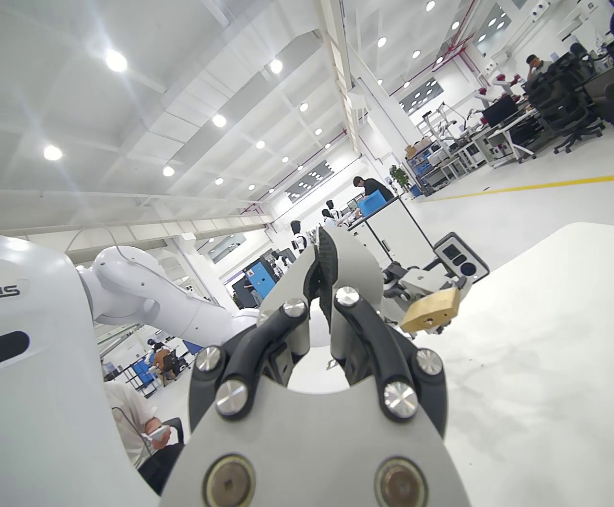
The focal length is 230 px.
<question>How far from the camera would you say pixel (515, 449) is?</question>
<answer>20.6 centimetres.</answer>
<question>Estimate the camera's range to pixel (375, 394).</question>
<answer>6.7 centimetres.</answer>
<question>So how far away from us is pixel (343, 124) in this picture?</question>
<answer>649.3 centimetres.</answer>
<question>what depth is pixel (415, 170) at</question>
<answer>568.0 centimetres.</answer>
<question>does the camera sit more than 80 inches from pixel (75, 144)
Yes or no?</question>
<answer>Yes.</answer>
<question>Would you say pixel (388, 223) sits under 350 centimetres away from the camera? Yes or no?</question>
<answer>Yes.</answer>
